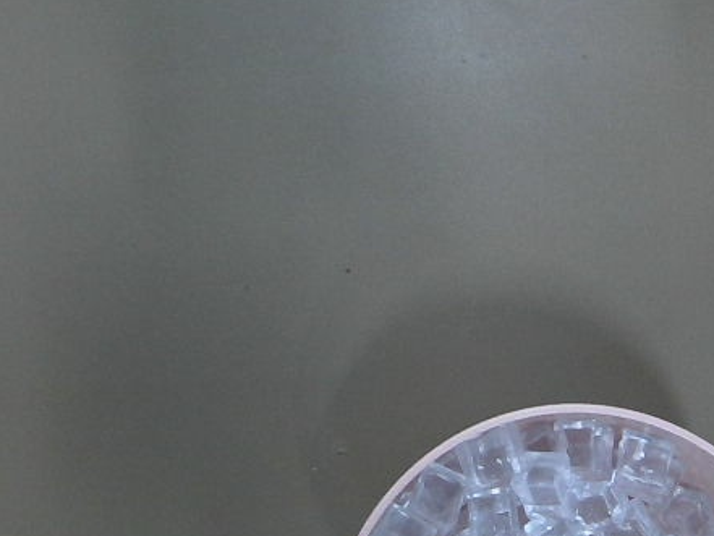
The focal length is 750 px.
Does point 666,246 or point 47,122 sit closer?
point 666,246

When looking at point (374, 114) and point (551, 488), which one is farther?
point (374, 114)

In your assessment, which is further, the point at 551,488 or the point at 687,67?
the point at 687,67

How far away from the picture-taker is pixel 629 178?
1.284 ft

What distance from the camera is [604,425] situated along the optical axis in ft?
1.023

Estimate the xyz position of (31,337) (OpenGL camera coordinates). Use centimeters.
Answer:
(-17.0, -3.7, -40.7)

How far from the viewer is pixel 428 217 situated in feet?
1.304

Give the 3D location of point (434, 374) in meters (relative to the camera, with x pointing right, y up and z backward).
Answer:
(0.041, -0.056, -0.391)

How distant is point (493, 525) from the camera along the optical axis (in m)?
0.319

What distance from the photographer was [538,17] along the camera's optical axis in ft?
1.315

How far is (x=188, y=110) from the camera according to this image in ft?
1.346

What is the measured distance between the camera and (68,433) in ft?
1.319

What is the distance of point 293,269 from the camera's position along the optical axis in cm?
40.0

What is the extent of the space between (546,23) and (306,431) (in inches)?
9.97

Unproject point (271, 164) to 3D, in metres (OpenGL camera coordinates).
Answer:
(-0.046, 0.055, -0.405)

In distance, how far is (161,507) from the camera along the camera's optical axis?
0.396 metres

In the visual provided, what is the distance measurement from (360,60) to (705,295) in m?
0.223

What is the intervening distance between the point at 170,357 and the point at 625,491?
235 mm

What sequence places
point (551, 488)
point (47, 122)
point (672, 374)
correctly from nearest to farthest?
point (551, 488) < point (672, 374) < point (47, 122)

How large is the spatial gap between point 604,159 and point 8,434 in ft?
1.134

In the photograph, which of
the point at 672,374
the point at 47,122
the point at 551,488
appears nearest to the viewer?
the point at 551,488

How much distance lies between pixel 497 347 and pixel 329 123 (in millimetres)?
149

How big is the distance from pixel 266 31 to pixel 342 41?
0.136 feet
